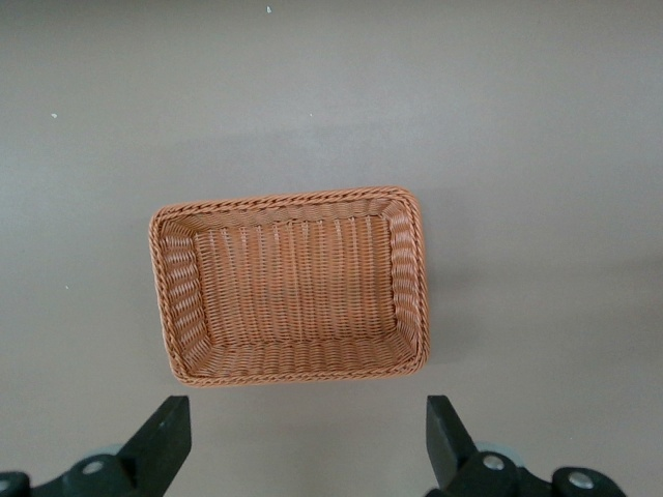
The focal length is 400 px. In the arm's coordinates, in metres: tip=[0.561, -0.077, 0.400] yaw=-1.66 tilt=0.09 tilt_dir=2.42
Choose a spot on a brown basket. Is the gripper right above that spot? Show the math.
Brown basket: at (300, 287)
Spot straight below the gripper: (342, 251)
Error right in the picture ≈ -0.060 m
Error up in the picture ≈ -0.050 m
Picture right, in the arm's axes = (cos(yaw), sin(yaw)) = (cos(-1.66), sin(-1.66)) = (-0.089, -0.996)
Picture up, in the arm's axes = (-sin(yaw), cos(yaw)) = (0.996, -0.089)
Move = error right × picture right + error up × picture up = -0.060 × (-0.089, -0.996) + (-0.050) × (0.996, -0.089) = (-0.044, 0.064) m
New position = tip + move = (0.561, -0.077) + (-0.044, 0.064) = (0.517, -0.013) m
Length of the move = √((-0.044)² + 0.064²) = 0.078 m
Lined up (within 0.02 m)? 0.078 ≥ 0.02, so no
